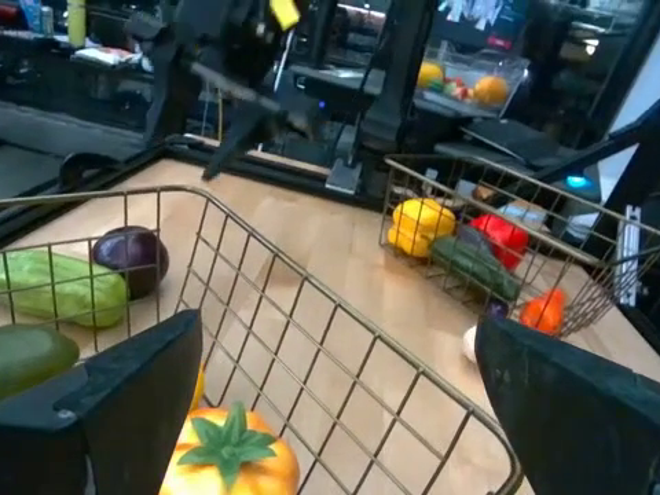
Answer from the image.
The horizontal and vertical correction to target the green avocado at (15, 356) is 0.177 meters to the left and 0.096 meters down.
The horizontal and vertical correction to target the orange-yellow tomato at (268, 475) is 0.020 meters to the left and 0.110 meters down.
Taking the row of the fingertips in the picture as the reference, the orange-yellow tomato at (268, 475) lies below it.
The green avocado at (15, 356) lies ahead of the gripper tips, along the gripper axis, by 0.132 meters.
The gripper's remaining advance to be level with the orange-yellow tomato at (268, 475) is 0.060 meters.
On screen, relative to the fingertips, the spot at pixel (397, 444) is lower.
